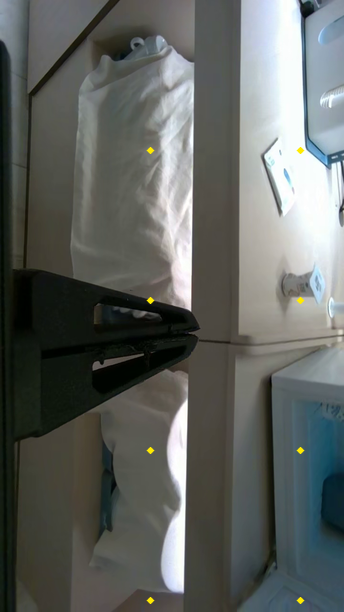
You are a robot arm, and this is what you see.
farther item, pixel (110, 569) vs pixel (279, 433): pixel (110, 569)
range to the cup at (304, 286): 58.3 centimeters
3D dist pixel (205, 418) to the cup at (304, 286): 30.3 centimeters
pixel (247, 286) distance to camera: 51.4 centimeters
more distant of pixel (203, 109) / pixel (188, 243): pixel (188, 243)
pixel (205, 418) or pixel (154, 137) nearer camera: pixel (205, 418)
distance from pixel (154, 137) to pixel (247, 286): 54.9 centimeters
